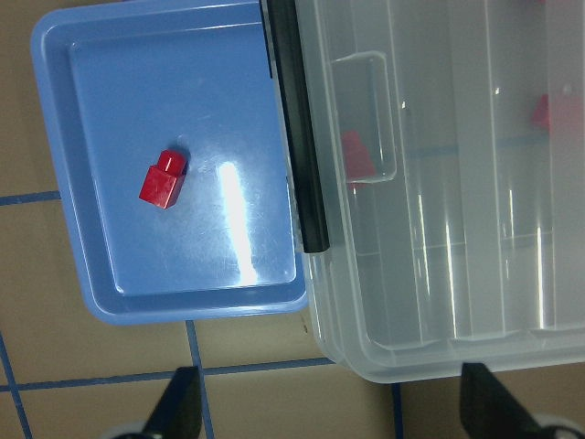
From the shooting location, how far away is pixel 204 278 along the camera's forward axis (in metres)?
0.49

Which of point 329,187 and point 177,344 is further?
point 177,344

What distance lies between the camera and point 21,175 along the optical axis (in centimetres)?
46.8

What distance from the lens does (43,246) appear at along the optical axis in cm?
48.6

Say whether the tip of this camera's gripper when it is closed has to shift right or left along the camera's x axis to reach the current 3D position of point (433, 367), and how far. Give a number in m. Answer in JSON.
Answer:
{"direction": "right", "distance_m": 0.090}

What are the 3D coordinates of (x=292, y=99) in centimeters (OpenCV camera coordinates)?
(-0.1, -7.8, 27.2)

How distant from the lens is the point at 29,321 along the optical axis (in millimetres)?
509

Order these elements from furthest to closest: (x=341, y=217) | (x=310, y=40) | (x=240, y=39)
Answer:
(x=240, y=39), (x=341, y=217), (x=310, y=40)

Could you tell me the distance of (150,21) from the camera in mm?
412

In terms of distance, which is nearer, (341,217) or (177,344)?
(341,217)

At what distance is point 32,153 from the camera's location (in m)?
0.46

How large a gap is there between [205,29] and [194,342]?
350 millimetres

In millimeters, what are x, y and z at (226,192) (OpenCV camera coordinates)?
(-76, -32, 466)

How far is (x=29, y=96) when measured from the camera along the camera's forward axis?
449 mm

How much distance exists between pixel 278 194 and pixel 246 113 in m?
0.09

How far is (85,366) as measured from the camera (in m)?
0.52

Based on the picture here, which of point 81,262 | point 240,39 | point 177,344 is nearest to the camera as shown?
point 240,39

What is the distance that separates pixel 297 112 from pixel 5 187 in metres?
0.38

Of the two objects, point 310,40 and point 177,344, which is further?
point 177,344

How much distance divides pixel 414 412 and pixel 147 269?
0.37m

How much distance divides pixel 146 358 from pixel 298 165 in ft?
1.19

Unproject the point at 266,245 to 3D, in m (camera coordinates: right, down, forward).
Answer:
(-0.032, 0.027, 0.478)

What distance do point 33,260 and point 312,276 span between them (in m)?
0.37

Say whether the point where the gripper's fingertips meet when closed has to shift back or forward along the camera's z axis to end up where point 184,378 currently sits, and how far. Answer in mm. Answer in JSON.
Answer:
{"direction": "back", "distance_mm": 25}

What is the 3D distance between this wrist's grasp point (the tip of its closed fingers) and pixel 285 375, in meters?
0.38

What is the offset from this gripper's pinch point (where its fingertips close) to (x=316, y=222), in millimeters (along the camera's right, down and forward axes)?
(3, -56, 131)

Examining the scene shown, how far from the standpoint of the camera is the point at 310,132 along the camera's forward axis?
0.911ft
